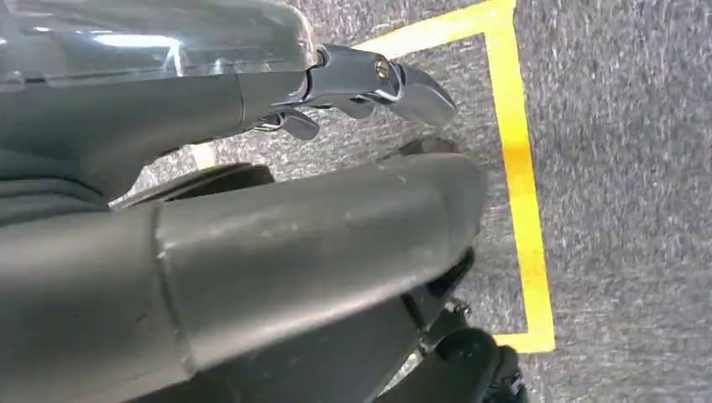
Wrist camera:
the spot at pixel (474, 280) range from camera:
735 millimeters.
